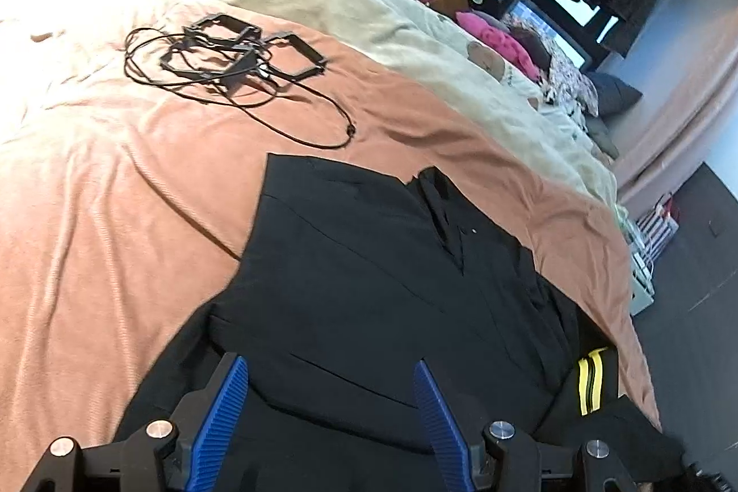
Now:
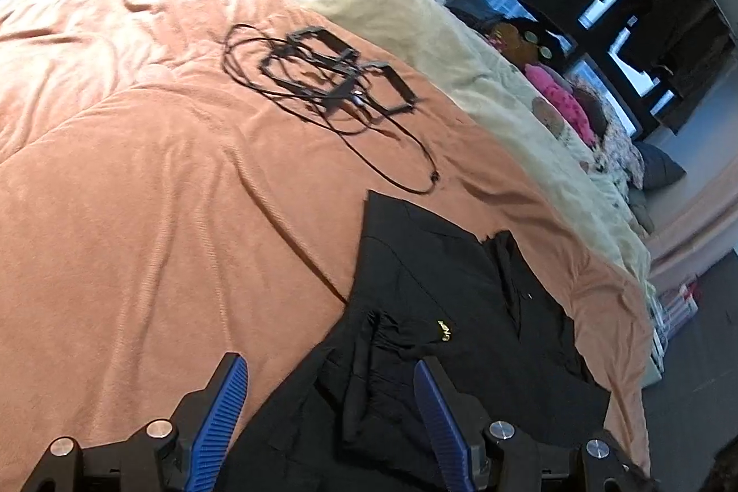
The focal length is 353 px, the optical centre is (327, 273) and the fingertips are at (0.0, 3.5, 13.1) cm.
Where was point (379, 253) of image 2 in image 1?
[274, 209]
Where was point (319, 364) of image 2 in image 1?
[202, 321]
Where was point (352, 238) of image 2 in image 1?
[251, 200]
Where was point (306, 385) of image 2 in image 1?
[190, 343]
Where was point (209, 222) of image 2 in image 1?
[106, 212]
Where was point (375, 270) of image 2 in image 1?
[270, 225]
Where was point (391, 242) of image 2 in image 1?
[288, 196]
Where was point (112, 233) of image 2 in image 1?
[23, 240]
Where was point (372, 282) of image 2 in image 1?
[267, 237]
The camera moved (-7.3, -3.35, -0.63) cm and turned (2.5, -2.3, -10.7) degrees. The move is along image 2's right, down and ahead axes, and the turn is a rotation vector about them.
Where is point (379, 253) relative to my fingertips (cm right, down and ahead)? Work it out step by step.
Match in image 1: (274, 209)
Lens distortion: small
Corrected for the turn = (274, 209) rotated by (-2.5, 2.3, 10.7) degrees = (300, 218)
Parallax in x = 300 − 379 = -79 px
Pixels from centre = 300 − 327 = -27 px
Depth = (focal length × move right − pixels from centre × move ahead) / parallax = (353 × (-7.3) − (-27) × (-0.63)) / (-79) = (-2576.9 − 17.01) / (-79) = -2593.91 / (-79) = 32.8 cm
Right of the camera = (x − centre x) × depth / focal length = (379 − 327) × 32.8 / 353 = 4.8 cm
Down from the camera = (y − centre y) × depth / focal length = (253 − 273) × 32.8 / 353 = -1.9 cm
Offset = (right, down, depth) − fingertips = (4.8, -1.9, 32.8) − (0.0, 3.5, 13.1) = (4.8, -5.4, 19.7) cm
Between the fingers? no
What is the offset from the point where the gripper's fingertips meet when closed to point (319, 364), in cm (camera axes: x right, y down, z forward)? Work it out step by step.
Match in image 1: (202, 321)
Lens distortion: small
Corrected for the turn = (202, 321) rotated by (-2.5, 2.3, 10.7) degrees = (209, 313)
Parallax in x = 209 − 319 = -110 px
Pixels from centre = 209 − 327 = -118 px
Depth = (focal length × move right − pixels from centre × move ahead) / parallax = (353 × (-7.3) − (-118) × (-0.63)) / (-110) = (-2576.9 − 74.34) / (-110) = -2651.24 / (-110) = 24.1 cm
Right of the camera ≈ -0.5 cm
Down from the camera ≈ 6.4 cm
Offset = (right, down, depth) − fingertips = (-0.5, 6.4, 24.1) − (0.0, 3.5, 13.1) = (-0.5, 2.9, 11.0) cm
Between the fingers? no
